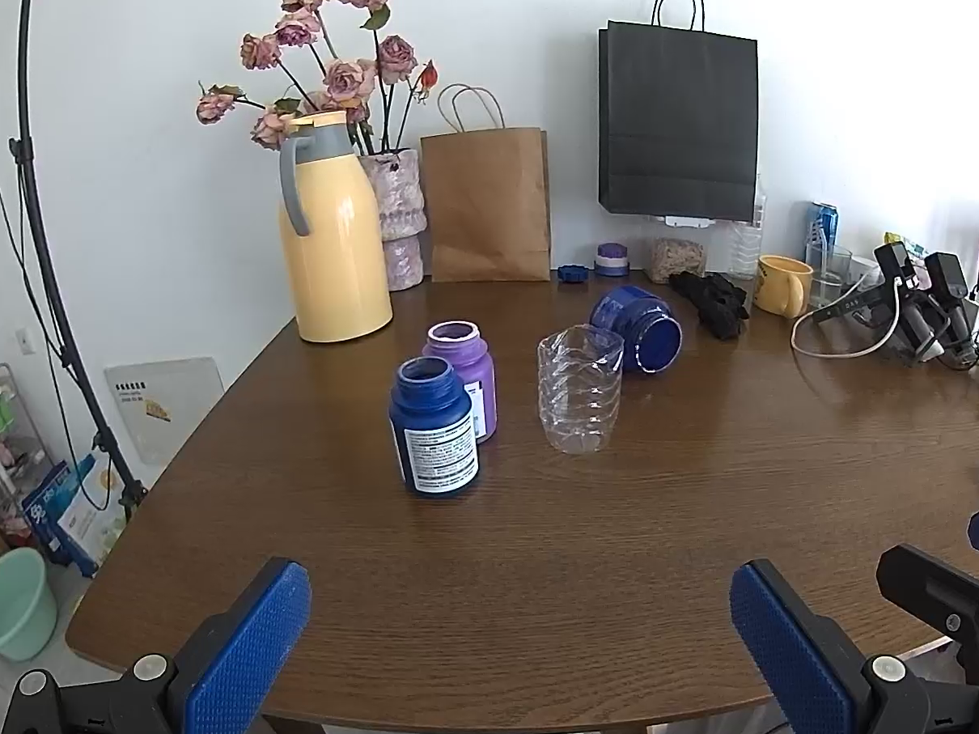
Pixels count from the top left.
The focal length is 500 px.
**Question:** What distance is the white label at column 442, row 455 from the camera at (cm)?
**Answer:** Depth: 35.9 centimetres.

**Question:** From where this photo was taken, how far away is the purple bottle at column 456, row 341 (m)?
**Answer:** The depth is 0.389 metres.

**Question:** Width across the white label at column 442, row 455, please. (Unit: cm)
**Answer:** It's about 5.0 centimetres across.

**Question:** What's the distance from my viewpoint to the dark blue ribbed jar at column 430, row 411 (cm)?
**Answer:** The camera is 34.5 centimetres from the dark blue ribbed jar at column 430, row 411.

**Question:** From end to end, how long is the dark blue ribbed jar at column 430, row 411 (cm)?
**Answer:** Maybe 10.7 centimetres.

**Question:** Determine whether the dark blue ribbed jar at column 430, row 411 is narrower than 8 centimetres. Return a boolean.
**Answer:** true

